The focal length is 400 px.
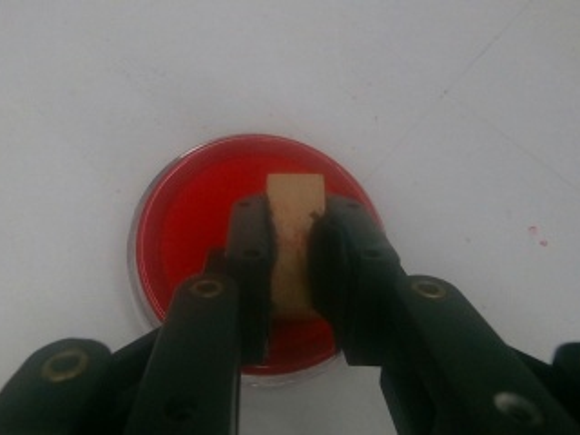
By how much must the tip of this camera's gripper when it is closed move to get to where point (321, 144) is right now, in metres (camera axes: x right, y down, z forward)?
(0.011, -0.035, 0.043)

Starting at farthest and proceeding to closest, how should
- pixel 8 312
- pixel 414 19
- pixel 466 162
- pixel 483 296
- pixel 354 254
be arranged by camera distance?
pixel 414 19 → pixel 466 162 → pixel 483 296 → pixel 8 312 → pixel 354 254

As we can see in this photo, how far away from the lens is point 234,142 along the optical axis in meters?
0.129

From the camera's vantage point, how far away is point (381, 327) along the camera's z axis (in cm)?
7.7

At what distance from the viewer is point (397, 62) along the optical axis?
0.595ft

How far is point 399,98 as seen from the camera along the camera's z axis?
0.173 metres

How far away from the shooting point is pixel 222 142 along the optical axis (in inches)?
5.03

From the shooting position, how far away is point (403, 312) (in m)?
0.068

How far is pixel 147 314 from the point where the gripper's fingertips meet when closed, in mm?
51

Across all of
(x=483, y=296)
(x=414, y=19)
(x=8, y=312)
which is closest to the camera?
(x=8, y=312)

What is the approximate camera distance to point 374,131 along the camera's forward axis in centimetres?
16.4

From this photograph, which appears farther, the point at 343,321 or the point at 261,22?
the point at 261,22

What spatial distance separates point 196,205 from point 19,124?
0.245ft

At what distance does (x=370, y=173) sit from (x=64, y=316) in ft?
0.383

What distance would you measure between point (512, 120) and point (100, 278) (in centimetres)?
18.0

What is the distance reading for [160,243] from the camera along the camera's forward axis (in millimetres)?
113

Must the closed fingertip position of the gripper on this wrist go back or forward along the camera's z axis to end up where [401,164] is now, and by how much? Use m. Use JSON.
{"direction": "forward", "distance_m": 0.047}

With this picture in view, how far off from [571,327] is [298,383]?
0.102 metres

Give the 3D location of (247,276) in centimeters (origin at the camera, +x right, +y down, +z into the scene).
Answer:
(-0.8, 1.1, 7.4)

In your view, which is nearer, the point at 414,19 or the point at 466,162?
the point at 466,162

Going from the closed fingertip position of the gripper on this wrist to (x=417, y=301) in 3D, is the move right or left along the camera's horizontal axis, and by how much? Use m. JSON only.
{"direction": "right", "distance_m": 0.021}

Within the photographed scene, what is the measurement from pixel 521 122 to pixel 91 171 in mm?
180

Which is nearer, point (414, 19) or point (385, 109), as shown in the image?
point (385, 109)

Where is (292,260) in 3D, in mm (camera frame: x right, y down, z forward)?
(0, 10, 92)

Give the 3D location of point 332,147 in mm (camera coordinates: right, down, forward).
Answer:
(16, -27, 156)

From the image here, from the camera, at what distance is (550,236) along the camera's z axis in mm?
161

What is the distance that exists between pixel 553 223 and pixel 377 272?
0.414 ft
